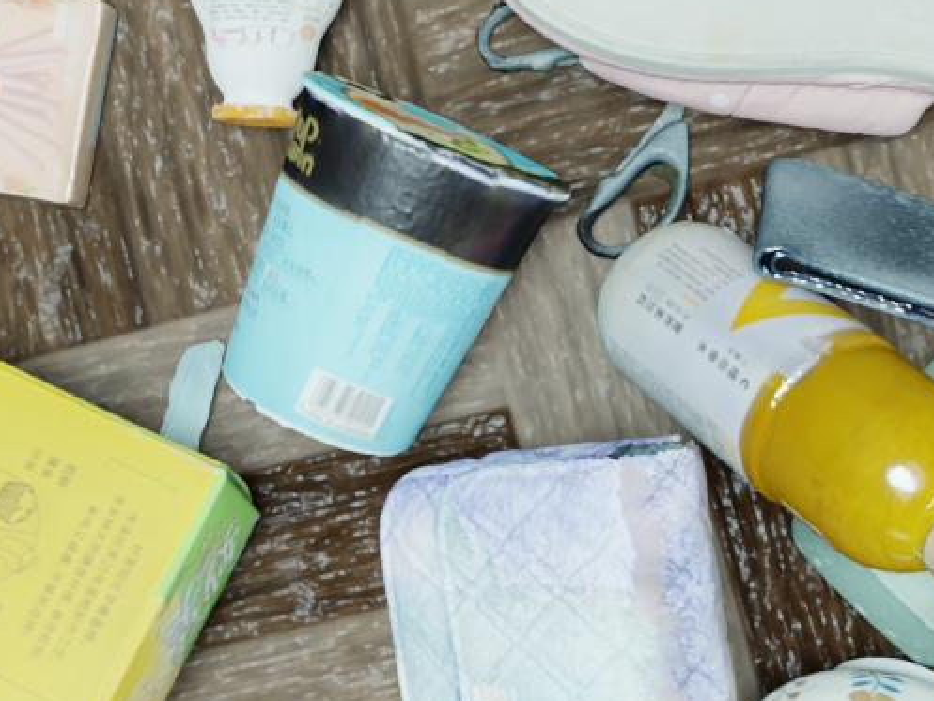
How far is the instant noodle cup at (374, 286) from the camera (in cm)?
65.1
